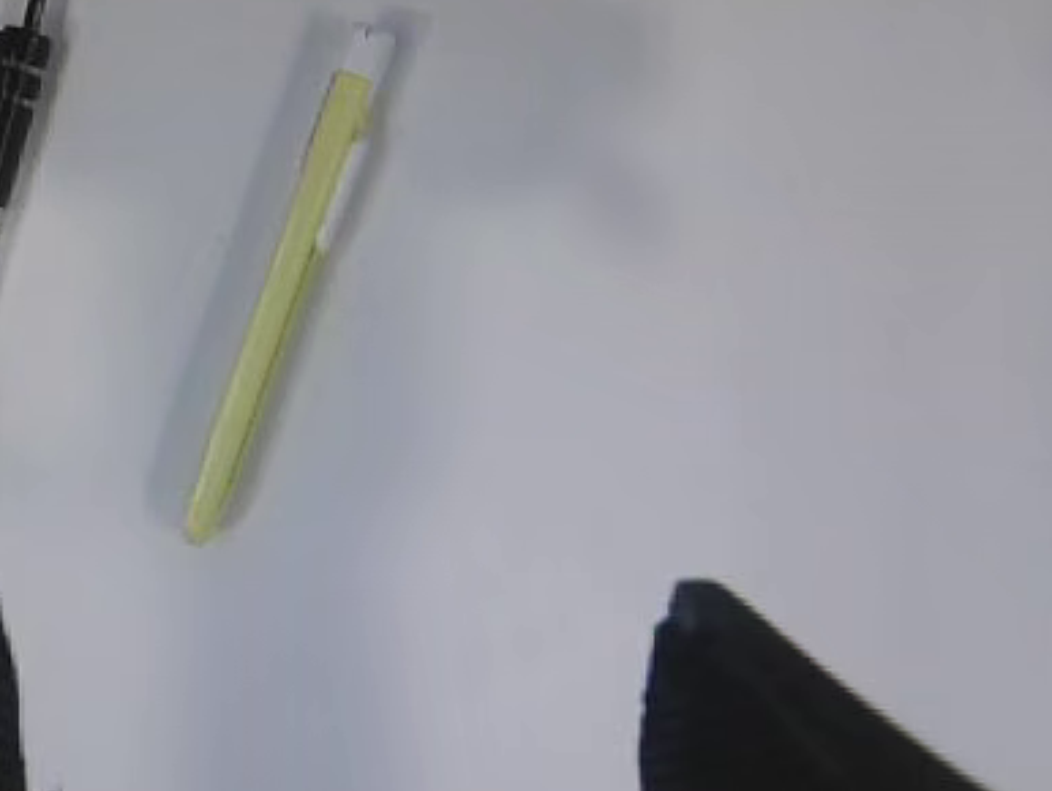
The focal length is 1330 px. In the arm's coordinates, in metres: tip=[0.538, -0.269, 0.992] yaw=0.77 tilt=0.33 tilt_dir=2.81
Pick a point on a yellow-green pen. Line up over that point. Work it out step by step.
Yellow-green pen: at (284, 323)
Going straight down, the gripper lands at: (433, 339)
Gap right in the image ≈ -0.034 m
Gap up in the image ≈ 0.004 m
Image right, in the arm's axes = (cos(yaw), sin(yaw)) = (cos(0.77), sin(0.77)) = (0.718, 0.696)
Image up, in the arm's axes = (-sin(yaw), cos(yaw)) = (-0.696, 0.718)
Move = gap right · image right + gap up · image up = -0.034 · (0.718, 0.696) + 0.004 · (-0.696, 0.718) = (-0.027, -0.021) m
Target = tip + move = (0.538, -0.269) + (-0.027, -0.021) = (0.511, -0.290) m
Distance to move = √((-0.027)² + (-0.021)²) = 0.034 m
Lined up to begin with (within 0.02 m)? 0.034 ≥ 0.02, so no
